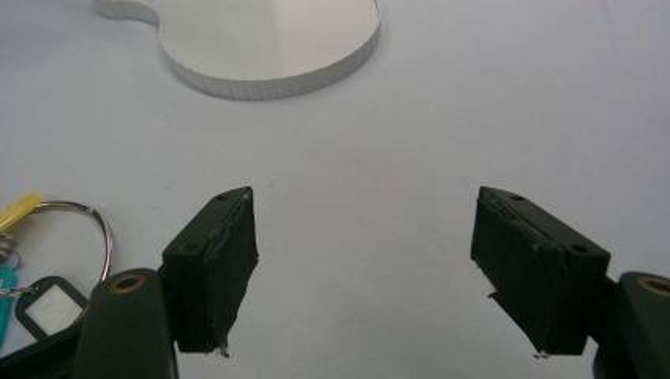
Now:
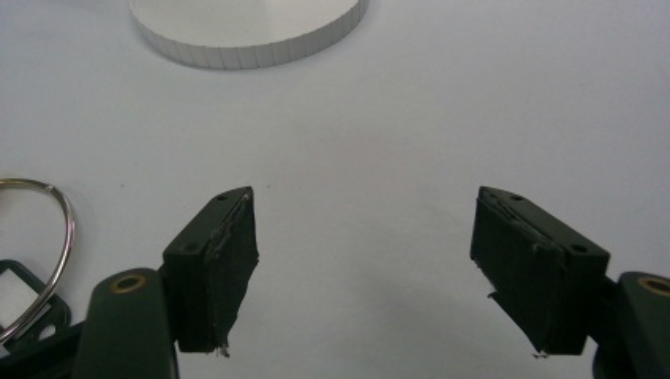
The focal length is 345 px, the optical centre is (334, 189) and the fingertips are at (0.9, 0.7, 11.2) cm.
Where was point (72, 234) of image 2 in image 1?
[111, 253]
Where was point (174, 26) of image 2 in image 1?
[201, 60]
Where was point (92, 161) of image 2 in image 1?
[127, 186]
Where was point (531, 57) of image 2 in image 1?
[534, 89]
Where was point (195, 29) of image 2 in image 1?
[220, 63]
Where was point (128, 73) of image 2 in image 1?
[159, 103]
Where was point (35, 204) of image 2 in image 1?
[77, 225]
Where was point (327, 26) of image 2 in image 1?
[342, 60]
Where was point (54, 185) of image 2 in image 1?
[94, 207]
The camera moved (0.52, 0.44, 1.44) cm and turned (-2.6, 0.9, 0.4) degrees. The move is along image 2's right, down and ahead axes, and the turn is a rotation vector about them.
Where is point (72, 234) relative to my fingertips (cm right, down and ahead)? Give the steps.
Same point in image 1: (111, 253)
Lens distortion: small
Without the rotation = (111, 253) rotated by (2.6, -0.9, -0.4) degrees = (105, 239)
Disparity in x = 105 - 72 = 33 px
Pixels from centre = 105 - 334 = -229 px
Depth = (focal length × move right - pixels from centre × move ahead) / disparity = (345 × 0.52 - (-229) × 1.44) / 33 = (179.4 - (-329.76)) / 33 = 509.16 / 33 = 15.4 cm
Right of the camera = (x - centre x) × depth / focal length = (72 - 334) × 15.4 / 345 = -11.7 cm
Down from the camera = (y - centre y) × depth / focal length = (234 - 189) × 15.4 / 345 = 2.0 cm
From the fingertips = (right, down, depth) - fingertips = (-11.7, 2.0, 15.4) - (0.9, 0.7, 11.2) = (-12.6, 1.3, 4.2) cm
Would closing now pinch that exact spot? no
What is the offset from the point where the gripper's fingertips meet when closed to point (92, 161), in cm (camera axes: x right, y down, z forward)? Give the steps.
Same point in image 1: (127, 186)
Lens distortion: small
Without the rotation = (127, 186) rotated by (2.6, -0.9, -0.4) degrees = (119, 172)
Disparity in x = 119 - 92 = 27 px
Pixels from centre = 119 - 334 = -215 px
Depth = (focal length × move right - pixels from centre × move ahead) / disparity = (345 × 0.52 - (-215) × 1.44) / 27 = (179.4 - (-309.6)) / 27 = 489 / 27 = 18.1 cm
Right of the camera = (x - centre x) × depth / focal length = (92 - 334) × 18.1 / 345 = -12.7 cm
Down from the camera = (y - centre y) × depth / focal length = (161 - 189) × 18.1 / 345 = -1.5 cm
From the fingertips = (right, down, depth) - fingertips = (-12.7, -1.5, 18.1) - (0.9, 0.7, 11.2) = (-13.6, -2.2, 6.9) cm
Would closing now pinch that exact spot? no
